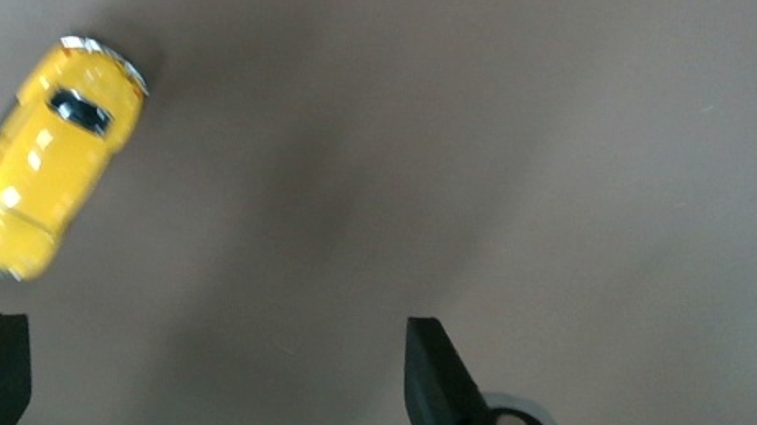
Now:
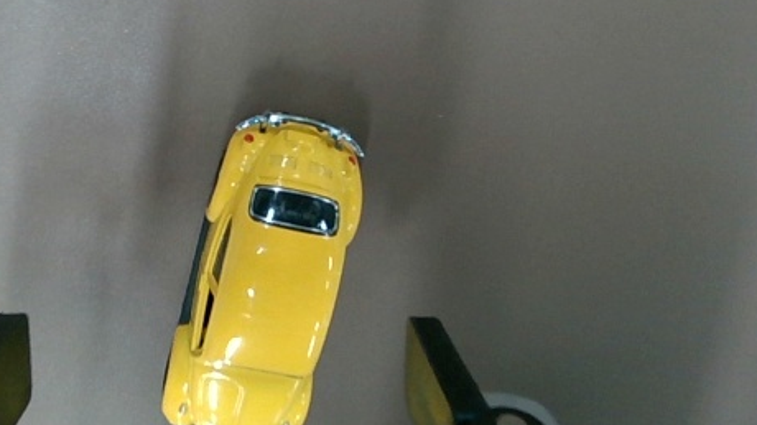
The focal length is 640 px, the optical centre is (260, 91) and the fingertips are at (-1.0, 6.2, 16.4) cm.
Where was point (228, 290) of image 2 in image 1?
[15, 154]
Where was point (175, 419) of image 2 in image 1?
out of view
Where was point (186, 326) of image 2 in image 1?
out of view
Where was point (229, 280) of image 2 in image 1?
[18, 148]
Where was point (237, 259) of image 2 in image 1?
[29, 135]
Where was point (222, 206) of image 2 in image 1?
[31, 95]
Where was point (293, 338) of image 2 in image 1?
[51, 203]
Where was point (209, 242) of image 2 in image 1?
[14, 116]
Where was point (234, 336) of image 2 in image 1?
[9, 188]
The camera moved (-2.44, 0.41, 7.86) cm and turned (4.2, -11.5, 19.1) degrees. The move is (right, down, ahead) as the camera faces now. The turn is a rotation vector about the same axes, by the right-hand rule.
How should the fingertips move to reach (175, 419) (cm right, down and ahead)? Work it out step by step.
Match in image 1: out of view, so can't triangulate
Estimated depth ≈ 19.8 cm
Right of the camera = (x - centre x) * depth / focal length = (175 - 260) * 19.8 / 640 = -2.6 cm
Down from the camera = (y - centre y) * depth / focal length = (419 - 91) * 19.8 / 640 = 10.1 cm
From the fingertips = (right, down, depth) - fingertips = (-2.6, 10.1, 19.8) - (-1.0, 6.2, 16.4) = (-1.6, 3.9, 3.4) cm
Would closing now pinch that exact spot? no
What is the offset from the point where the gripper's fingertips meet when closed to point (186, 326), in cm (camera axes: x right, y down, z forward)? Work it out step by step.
Match in image 1: out of view, so can't triangulate
Estimated depth ≈ 20.2 cm
Right of the camera = (x - centre x) * depth / focal length = (186 - 260) * 20.2 / 640 = -2.3 cm
Down from the camera = (y - centre y) * depth / focal length = (326 - 91) * 20.2 / 640 = 7.4 cm
From the fingertips = (right, down, depth) - fingertips = (-2.3, 7.4, 20.2) - (-1.0, 6.2, 16.4) = (-1.3, 1.2, 3.8) cm
Would closing now pinch that exact spot? no
